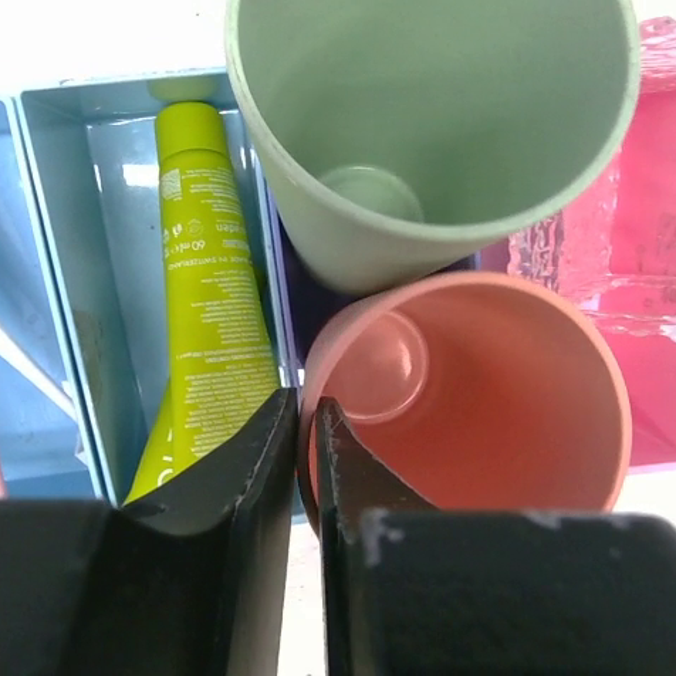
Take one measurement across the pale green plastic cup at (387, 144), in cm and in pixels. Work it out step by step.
True size ≈ 7.4 cm
Endpoints: (253, 144), (618, 144)
Size in the image = 618 − 253 = 365 px
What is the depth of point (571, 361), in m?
0.15
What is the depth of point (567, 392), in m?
0.16
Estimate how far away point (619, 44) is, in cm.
12.0
